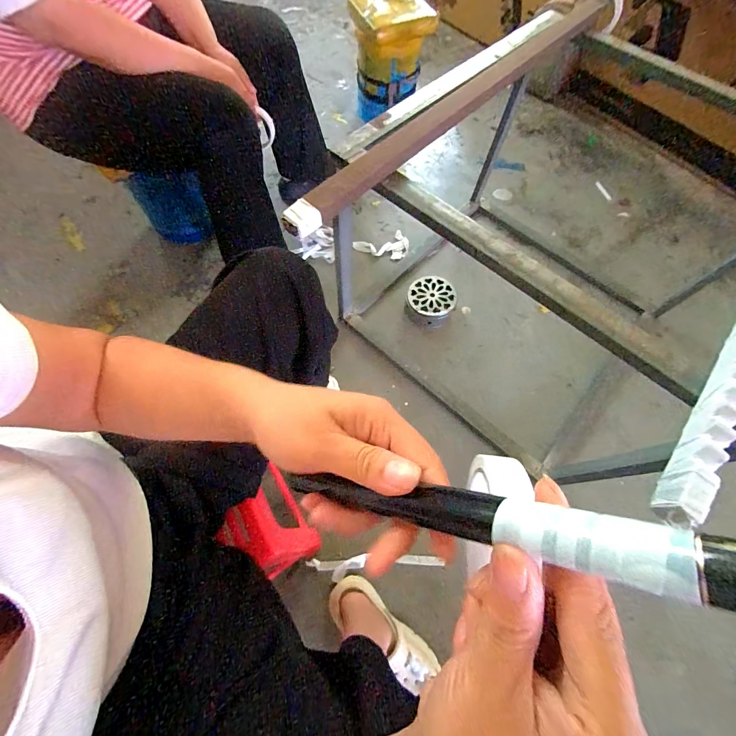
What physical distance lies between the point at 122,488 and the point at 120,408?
0.385 feet

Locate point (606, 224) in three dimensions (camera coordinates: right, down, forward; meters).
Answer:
(0.817, -0.491, 1.150)

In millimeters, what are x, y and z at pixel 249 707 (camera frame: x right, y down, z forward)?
(-130, 373, 369)

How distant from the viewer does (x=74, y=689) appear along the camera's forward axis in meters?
0.205

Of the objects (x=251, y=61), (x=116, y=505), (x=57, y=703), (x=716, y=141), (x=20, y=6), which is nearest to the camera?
(x=57, y=703)

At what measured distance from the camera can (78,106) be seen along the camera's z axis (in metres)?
0.635

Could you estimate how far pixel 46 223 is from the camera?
1021 millimetres

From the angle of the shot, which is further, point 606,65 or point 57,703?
point 606,65

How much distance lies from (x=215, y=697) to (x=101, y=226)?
121.8 centimetres

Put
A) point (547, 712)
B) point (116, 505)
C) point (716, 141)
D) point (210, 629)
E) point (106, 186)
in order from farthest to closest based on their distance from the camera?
point (716, 141) → point (106, 186) → point (210, 629) → point (116, 505) → point (547, 712)

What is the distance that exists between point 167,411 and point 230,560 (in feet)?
1.095

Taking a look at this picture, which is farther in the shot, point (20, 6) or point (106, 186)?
point (106, 186)

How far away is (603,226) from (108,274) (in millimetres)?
1577

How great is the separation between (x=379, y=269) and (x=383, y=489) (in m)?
0.922

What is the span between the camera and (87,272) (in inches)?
38.40

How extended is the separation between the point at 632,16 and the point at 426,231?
949mm

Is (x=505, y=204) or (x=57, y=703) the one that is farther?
(x=505, y=204)

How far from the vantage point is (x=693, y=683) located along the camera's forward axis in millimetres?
661

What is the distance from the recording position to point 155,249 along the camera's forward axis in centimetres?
100.7

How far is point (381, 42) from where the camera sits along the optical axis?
1.028 metres

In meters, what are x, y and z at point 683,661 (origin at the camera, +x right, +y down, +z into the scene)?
(0.648, 0.605, 0.691)

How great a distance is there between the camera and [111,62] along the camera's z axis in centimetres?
56.8

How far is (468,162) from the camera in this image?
1239mm
